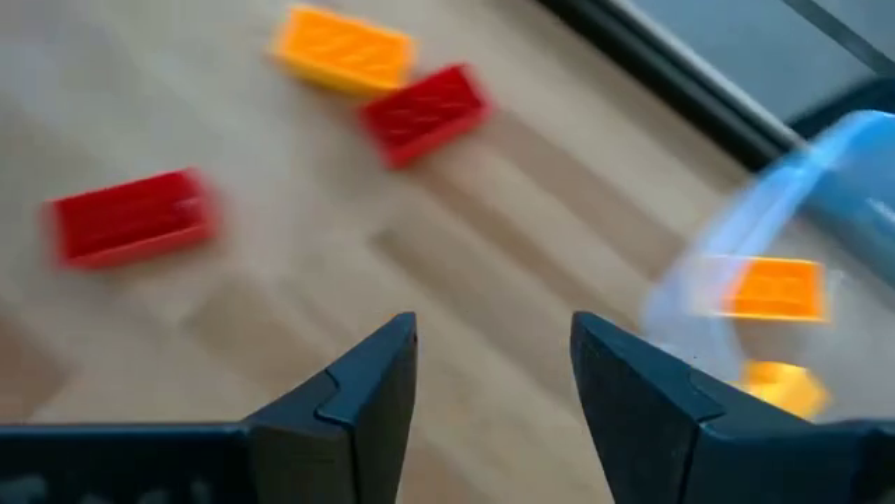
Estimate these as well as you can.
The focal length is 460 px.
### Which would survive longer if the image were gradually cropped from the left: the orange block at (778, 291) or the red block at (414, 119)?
the orange block

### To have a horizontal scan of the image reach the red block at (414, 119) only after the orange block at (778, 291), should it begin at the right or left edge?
right

